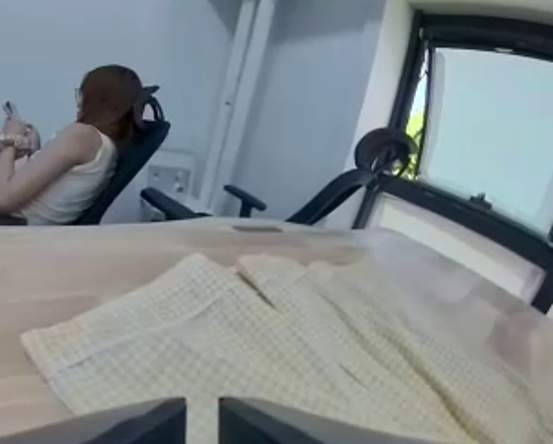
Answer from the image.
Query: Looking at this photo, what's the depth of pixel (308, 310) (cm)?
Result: About 25.3 centimeters
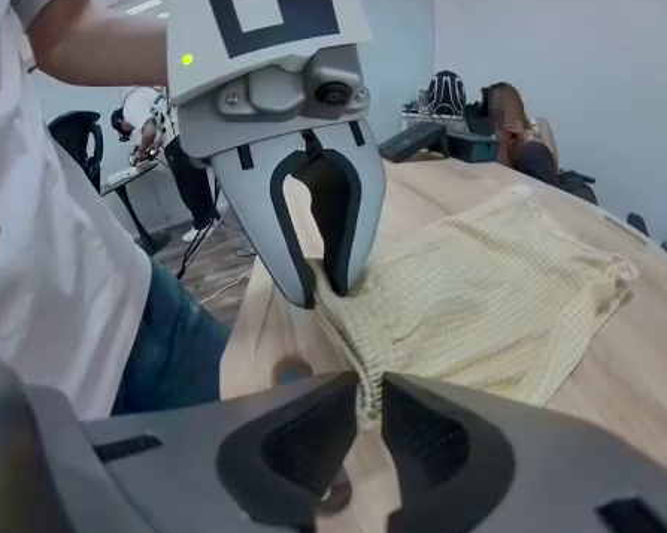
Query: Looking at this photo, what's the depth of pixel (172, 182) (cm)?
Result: About 190.1 centimeters
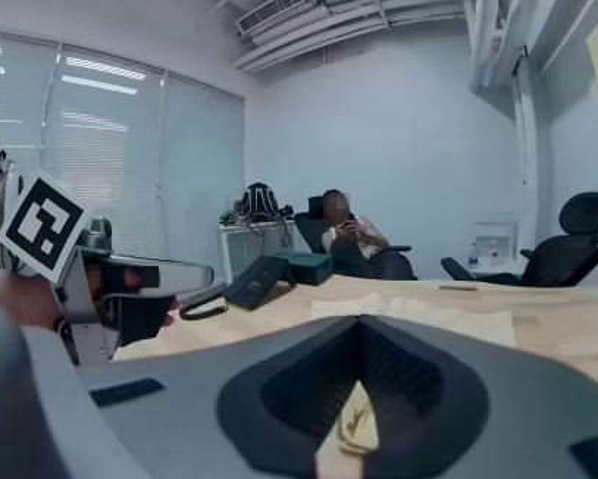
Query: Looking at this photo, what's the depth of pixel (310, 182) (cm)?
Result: About 238.6 centimeters
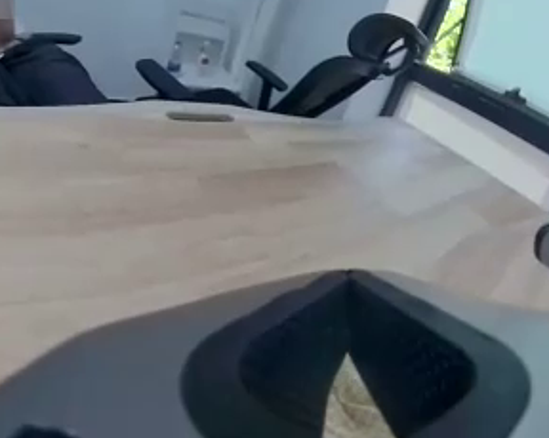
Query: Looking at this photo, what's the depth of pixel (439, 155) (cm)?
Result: About 66.0 centimeters
